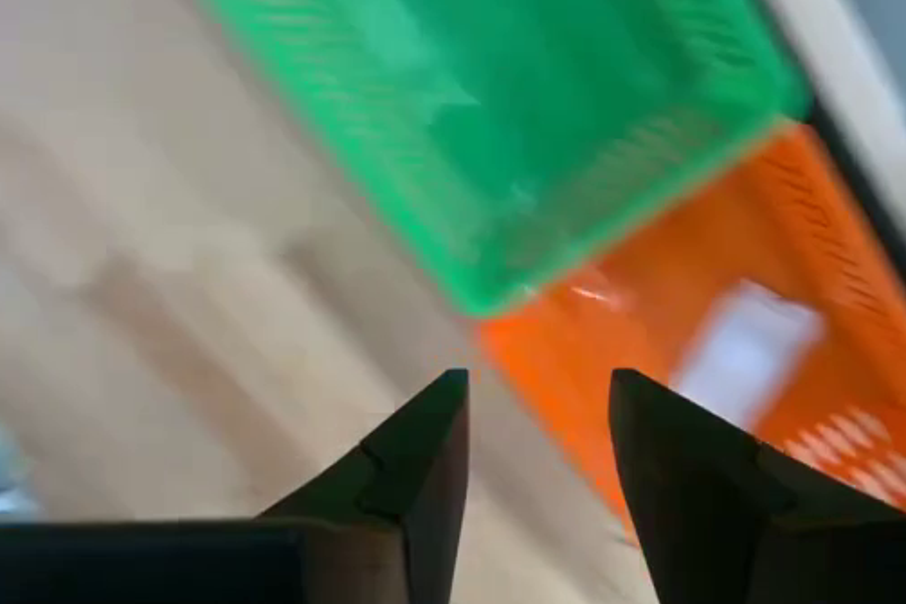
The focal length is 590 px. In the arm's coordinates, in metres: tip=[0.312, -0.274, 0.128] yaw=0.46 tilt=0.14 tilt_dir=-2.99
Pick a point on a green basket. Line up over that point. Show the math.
Green basket: pixel (499, 100)
Going straight down, the gripper lands at: (557, 276)
Gap right in the picture ≈ -0.024 m
Gap up in the picture ≈ 0.051 m
Picture right, in the arm's axes = (cos(yaw), sin(yaw)) = (cos(0.46), sin(0.46)) = (0.896, 0.444)
Picture up, in the arm's axes = (-sin(yaw), cos(yaw)) = (-0.444, 0.896)
Move = gap right × picture right + gap up × picture up = -0.024 × (0.896, 0.444) + 0.051 × (-0.444, 0.896) = (-0.044, 0.035) m
Target = tip + move = (0.312, -0.274) + (-0.044, 0.035) = (0.268, -0.239) m
Distance to move = √((-0.044)² + 0.035²) = 0.056 m
Lined up before moving (within 0.02 m)? 0.056 ≥ 0.02, so no
